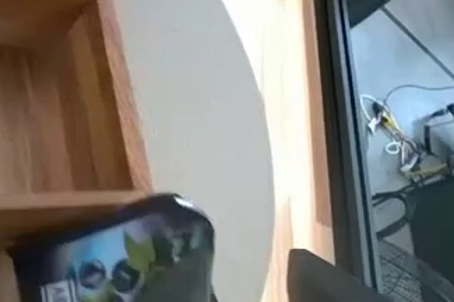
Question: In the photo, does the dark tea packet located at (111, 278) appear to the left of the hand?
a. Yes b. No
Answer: a.

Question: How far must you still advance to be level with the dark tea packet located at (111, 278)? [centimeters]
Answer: 2.2 cm.

